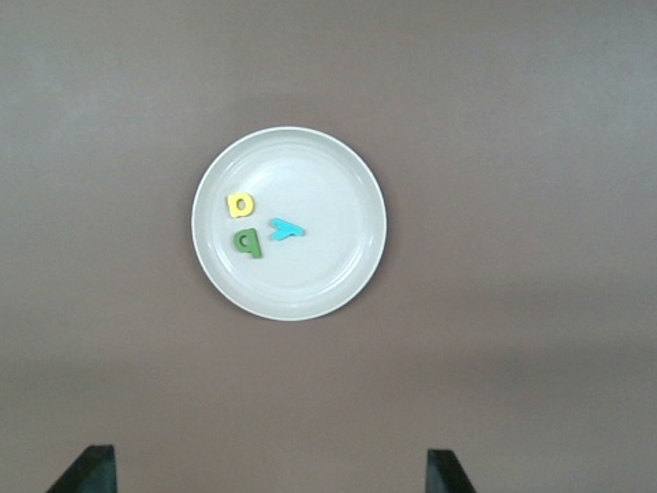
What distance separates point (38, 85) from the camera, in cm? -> 54.1
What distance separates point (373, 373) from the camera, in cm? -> 58.6
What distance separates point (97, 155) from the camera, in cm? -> 55.1
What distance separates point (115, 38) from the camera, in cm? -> 53.6
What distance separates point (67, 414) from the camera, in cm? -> 59.1
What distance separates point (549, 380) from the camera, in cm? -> 58.9
